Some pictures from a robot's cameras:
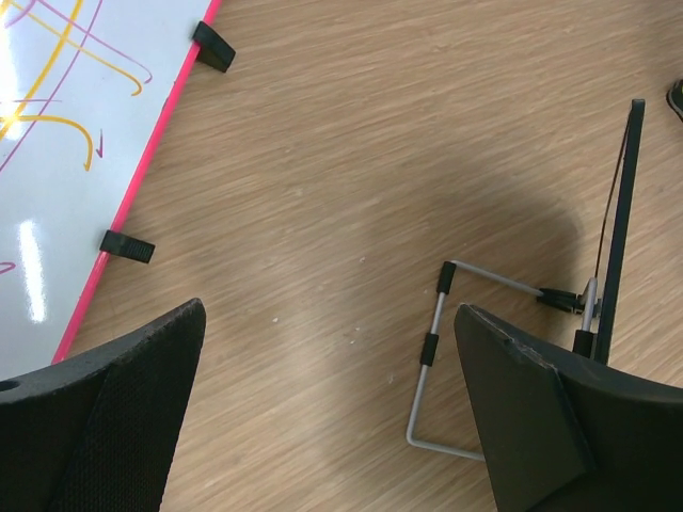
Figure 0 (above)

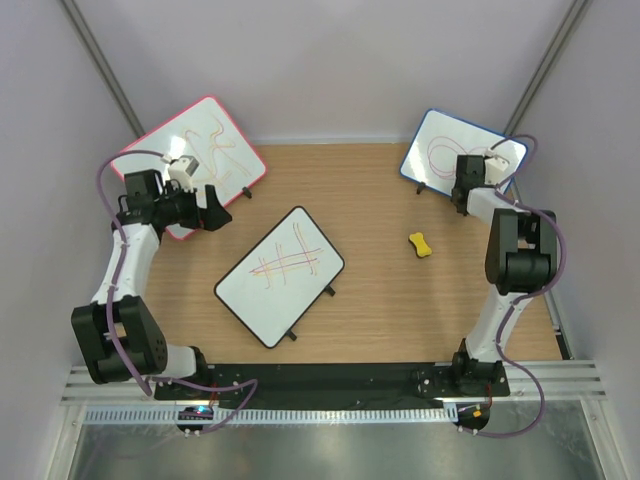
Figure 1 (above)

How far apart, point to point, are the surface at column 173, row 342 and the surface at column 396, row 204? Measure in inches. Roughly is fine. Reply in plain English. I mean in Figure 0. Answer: roughly 10 inches
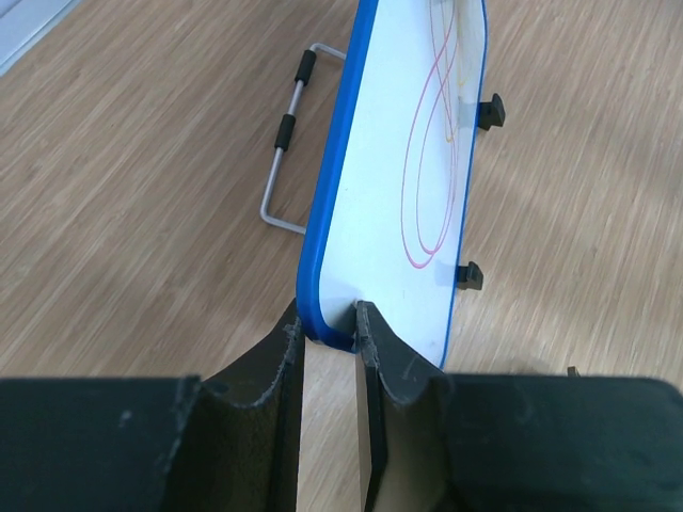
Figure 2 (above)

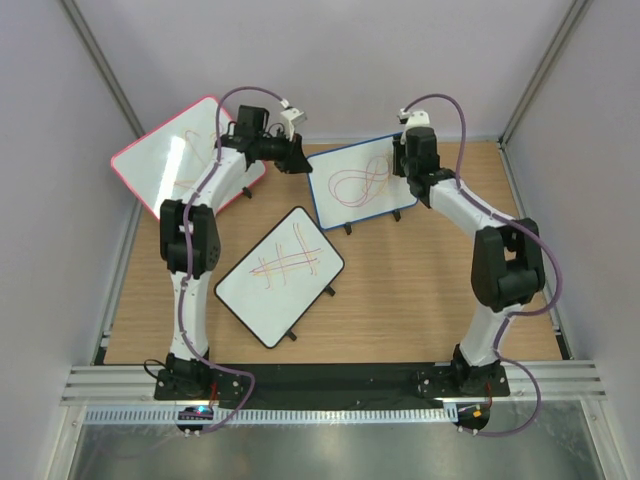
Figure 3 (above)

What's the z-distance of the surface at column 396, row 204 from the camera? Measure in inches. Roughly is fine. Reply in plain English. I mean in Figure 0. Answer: 14 inches.
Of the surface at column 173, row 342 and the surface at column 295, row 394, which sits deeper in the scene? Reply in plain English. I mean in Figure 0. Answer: The surface at column 295, row 394 is more distant.
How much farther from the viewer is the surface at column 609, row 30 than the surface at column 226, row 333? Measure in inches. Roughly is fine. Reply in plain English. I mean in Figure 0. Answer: 6 inches farther.
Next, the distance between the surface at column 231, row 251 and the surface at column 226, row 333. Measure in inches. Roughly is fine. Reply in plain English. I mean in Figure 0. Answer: I'd say 2 inches.
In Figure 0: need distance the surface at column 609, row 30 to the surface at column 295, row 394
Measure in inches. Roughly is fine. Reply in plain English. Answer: 19 inches or so.
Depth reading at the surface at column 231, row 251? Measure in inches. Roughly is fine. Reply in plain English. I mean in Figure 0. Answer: Roughly 12 inches from the viewpoint.
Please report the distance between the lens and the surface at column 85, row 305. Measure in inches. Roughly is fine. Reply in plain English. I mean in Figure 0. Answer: Approximately 10 inches.
